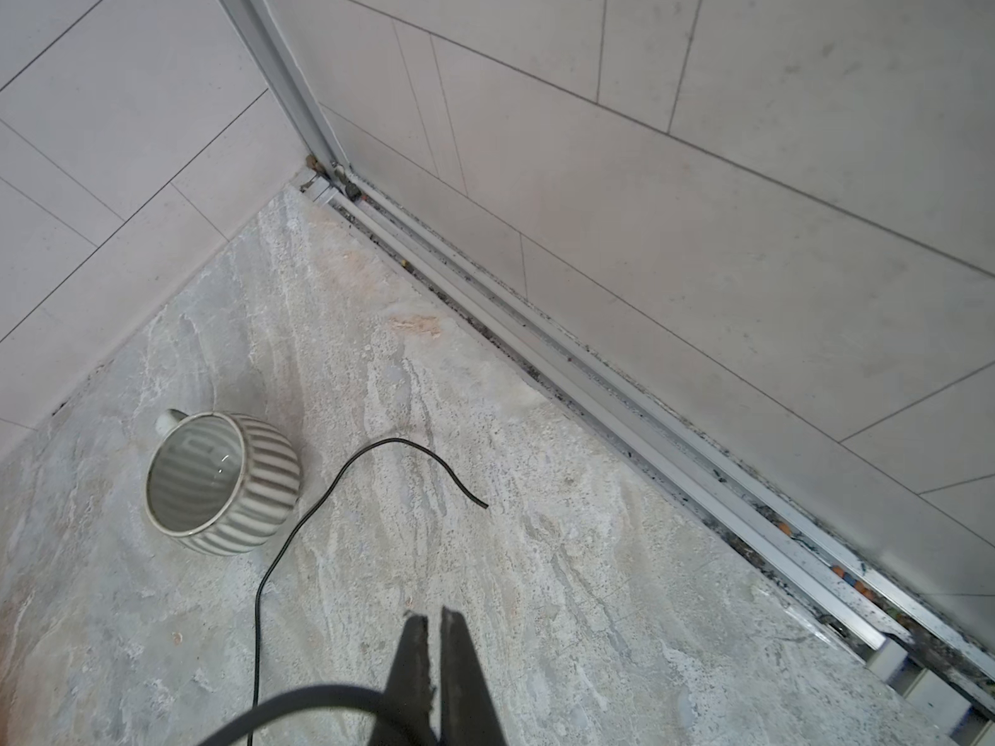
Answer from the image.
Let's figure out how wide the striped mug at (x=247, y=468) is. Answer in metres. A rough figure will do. 0.11 metres
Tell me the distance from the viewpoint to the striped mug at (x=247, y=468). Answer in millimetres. 292 millimetres
